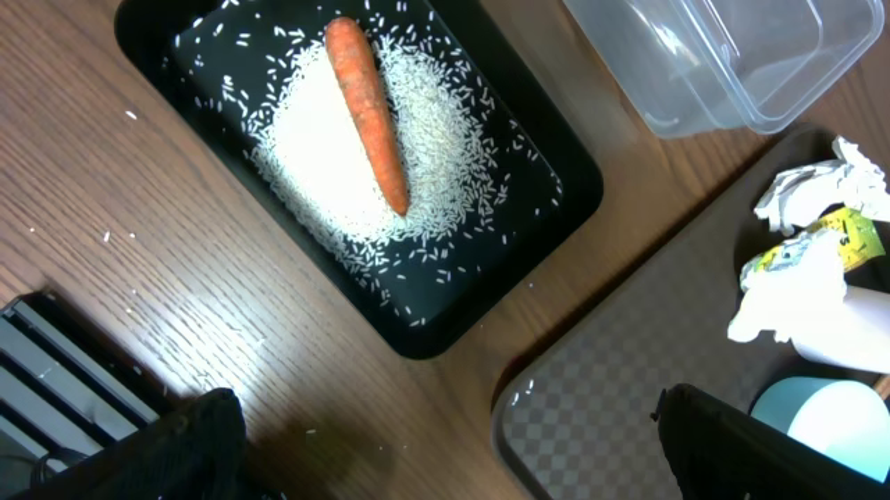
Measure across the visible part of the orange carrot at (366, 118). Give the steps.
True size ~ 2.3 cm
Edges: (355, 123), (389, 110)
Apparent size = sqrt((389 - 355)**2 + (123 - 110)**2) = 36 px
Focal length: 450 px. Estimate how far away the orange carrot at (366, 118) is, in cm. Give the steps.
Distance from the camera = focal length * true size / apparent size = 450 * 2.3 / 36 = 28.8 cm
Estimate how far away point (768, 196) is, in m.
0.384
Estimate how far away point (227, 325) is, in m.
0.298
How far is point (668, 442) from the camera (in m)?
0.094
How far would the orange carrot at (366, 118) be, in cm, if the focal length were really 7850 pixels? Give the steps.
Distance from the camera = focal length * true size / apparent size = 7850 * 2.3 / 36 = 501.5 cm
